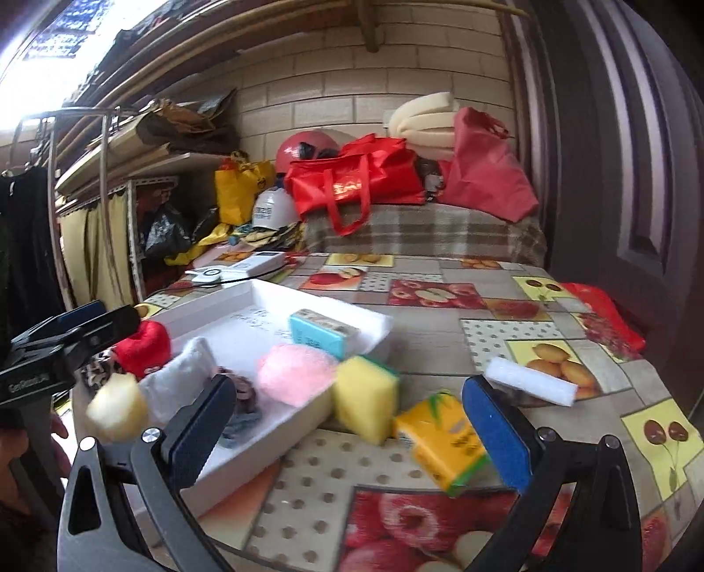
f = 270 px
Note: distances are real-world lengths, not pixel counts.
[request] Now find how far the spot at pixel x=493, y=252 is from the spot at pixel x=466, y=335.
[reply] 46.2 cm
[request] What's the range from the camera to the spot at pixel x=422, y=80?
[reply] 82.0 cm
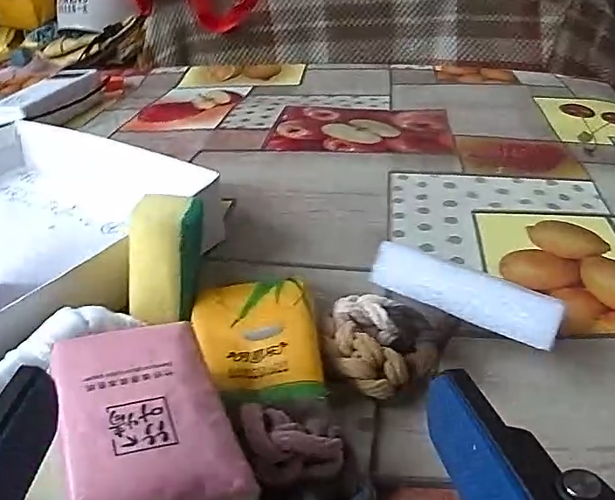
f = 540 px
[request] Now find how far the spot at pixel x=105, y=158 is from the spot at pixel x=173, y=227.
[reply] 16.2 cm
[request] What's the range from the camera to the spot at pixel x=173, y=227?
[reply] 21.9 cm
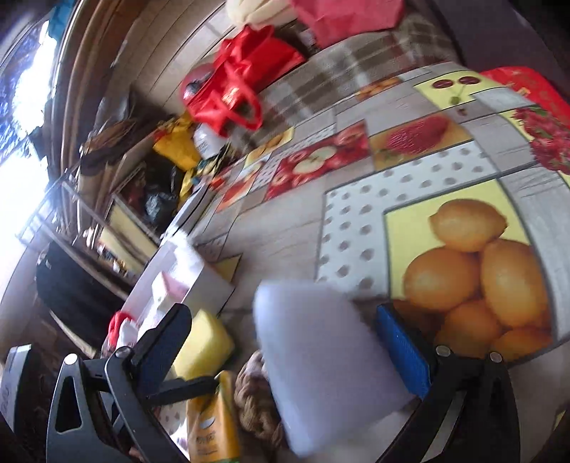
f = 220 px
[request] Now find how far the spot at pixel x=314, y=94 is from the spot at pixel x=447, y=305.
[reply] 58.6 cm
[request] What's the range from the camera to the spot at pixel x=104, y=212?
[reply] 108.6 cm
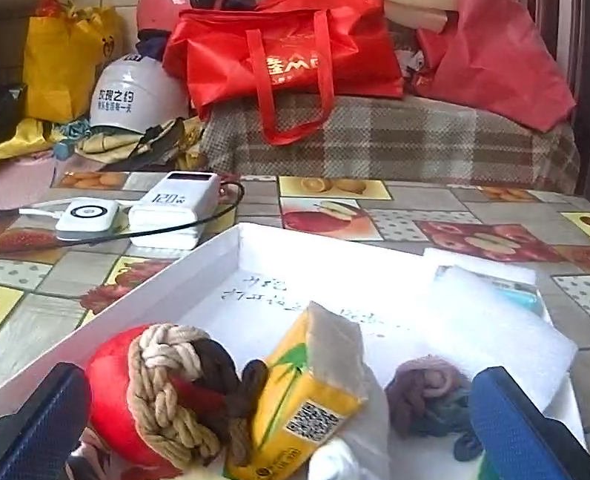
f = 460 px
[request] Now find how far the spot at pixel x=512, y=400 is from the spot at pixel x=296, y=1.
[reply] 80.7 cm
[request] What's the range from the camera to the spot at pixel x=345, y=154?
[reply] 79.7 cm
